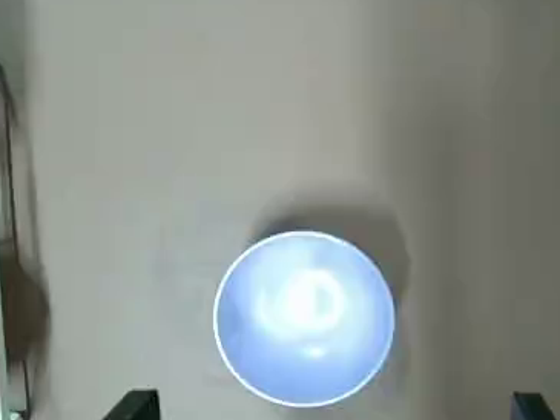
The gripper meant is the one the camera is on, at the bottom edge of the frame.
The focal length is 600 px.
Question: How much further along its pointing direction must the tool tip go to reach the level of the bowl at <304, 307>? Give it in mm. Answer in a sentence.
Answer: The gripper's remaining advance to be level with the bowl at <304, 307> is 335 millimetres.

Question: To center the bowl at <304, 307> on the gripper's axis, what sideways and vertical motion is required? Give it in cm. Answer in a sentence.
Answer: In the gripper's frame, pointing the fingers straight at the bowl at <304, 307> calls for a shift of 5.3 centimetres left and 7.4 centimetres down.

